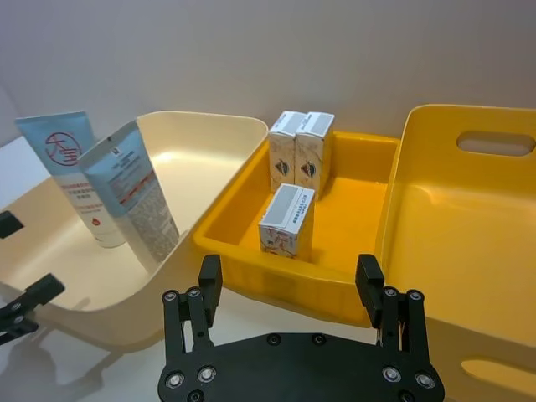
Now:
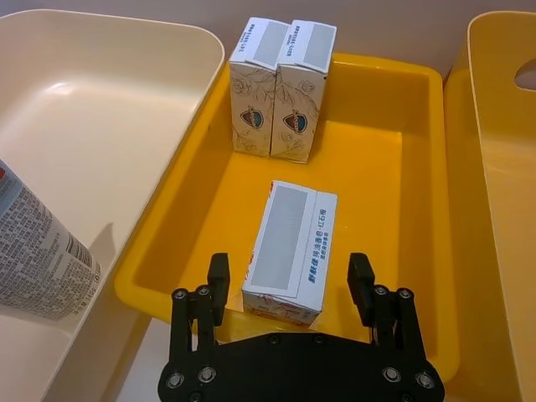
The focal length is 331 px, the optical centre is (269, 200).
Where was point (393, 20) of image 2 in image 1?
[370, 111]
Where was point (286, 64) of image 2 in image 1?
[300, 132]
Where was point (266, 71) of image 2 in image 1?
[289, 137]
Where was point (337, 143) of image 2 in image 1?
[342, 190]
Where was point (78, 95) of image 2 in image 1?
[175, 160]
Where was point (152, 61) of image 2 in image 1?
[224, 139]
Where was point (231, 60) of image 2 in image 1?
[270, 132]
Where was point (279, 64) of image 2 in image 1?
[296, 133]
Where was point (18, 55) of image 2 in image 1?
[146, 136]
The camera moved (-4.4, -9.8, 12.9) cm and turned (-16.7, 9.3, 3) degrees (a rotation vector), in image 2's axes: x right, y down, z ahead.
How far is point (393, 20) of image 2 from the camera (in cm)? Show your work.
Match in image 1: (370, 111)
Lens distortion: small
With the camera's turn undone = (370, 111) rotated by (16.7, -9.3, -3) degrees = (315, -4)
Disparity in x = 315 − 393 = -78 px
Pixels from centre = 315 − 269 = 46 px
Depth = (focal length × move right − pixels from centre × move ahead) ÷ disparity = (331 × (-4.4) − 46 × 12.9) ÷ (-78) = (-1456.4 − 593.4) ÷ (-78) = -2049.8 ÷ (-78) = 26.3 cm
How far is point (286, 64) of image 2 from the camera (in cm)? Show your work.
Match in image 1: (300, 132)
Lens distortion: small
With the camera's turn undone = (300, 132) rotated by (16.7, -9.3, -3) degrees = (239, 21)
Disparity in x = 239 − 286 = -47 px
Pixels from centre = 239 − 269 = -30 px
Depth = (focal length × move right − pixels from centre × move ahead) ÷ disparity = (331 × (-4.4) − (-30) × 12.9) ÷ (-47) = (-1456.4 − (-387)) ÷ (-47) = -1069.4 ÷ (-47) = 22.8 cm
